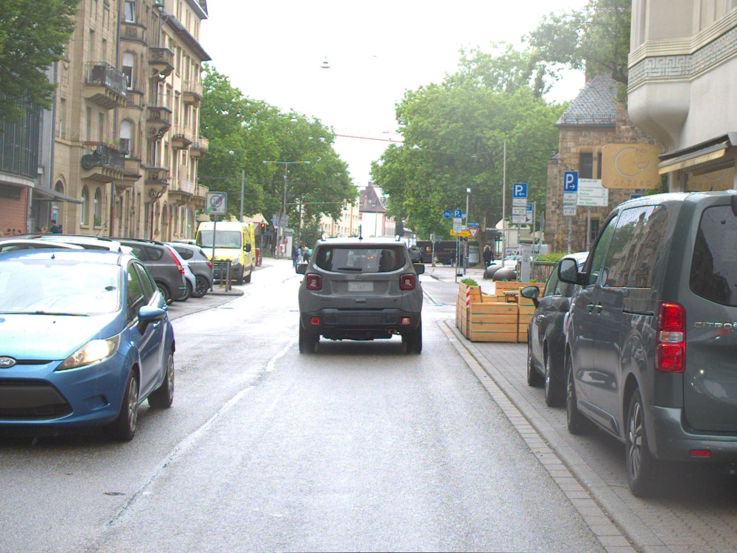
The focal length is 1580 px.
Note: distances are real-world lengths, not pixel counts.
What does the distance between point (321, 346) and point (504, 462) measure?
10779 mm

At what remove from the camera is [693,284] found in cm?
892

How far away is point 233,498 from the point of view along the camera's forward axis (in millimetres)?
9622

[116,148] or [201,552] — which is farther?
[116,148]

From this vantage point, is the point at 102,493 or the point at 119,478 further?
the point at 119,478

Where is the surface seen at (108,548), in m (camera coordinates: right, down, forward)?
(-1.31, 1.36, 7.97)

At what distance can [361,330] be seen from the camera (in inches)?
862

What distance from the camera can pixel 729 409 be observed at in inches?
352

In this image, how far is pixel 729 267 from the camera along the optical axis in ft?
29.3

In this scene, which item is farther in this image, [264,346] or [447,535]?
[264,346]

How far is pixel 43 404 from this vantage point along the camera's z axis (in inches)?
452

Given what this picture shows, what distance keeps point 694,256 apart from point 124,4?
72.5 m

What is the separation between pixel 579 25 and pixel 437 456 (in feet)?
118

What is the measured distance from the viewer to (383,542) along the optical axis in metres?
8.23

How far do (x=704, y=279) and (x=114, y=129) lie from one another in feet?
233

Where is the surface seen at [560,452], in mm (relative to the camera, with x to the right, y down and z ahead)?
(1457, 1329, 11977)

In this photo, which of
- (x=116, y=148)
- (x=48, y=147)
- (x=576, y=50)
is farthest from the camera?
(x=116, y=148)

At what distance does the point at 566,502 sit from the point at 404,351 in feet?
44.0

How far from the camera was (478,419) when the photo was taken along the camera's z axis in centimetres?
1405

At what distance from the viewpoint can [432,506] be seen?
9384 millimetres

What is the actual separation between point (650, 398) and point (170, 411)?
5.94m

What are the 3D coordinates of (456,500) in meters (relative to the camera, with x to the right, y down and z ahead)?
(0.53, 1.35, 9.58)

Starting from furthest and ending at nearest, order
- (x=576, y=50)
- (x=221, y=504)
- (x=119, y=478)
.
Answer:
(x=576, y=50) → (x=119, y=478) → (x=221, y=504)
